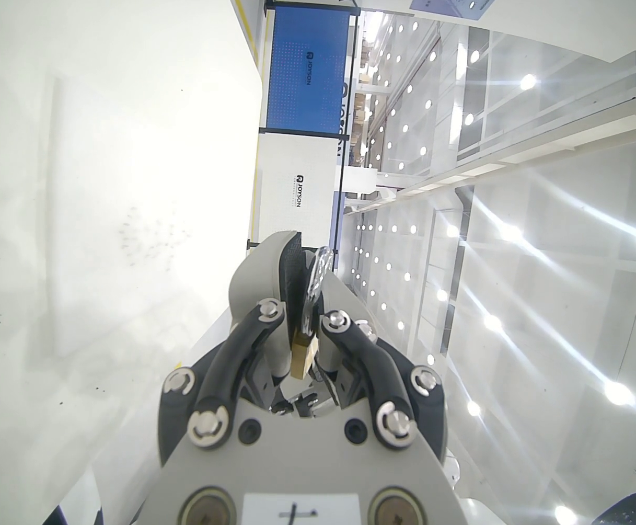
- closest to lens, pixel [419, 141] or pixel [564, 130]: pixel [564, 130]
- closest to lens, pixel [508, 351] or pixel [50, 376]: pixel [50, 376]
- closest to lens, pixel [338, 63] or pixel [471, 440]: pixel [338, 63]
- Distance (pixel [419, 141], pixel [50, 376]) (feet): 29
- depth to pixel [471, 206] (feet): 23
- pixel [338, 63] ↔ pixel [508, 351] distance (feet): 25
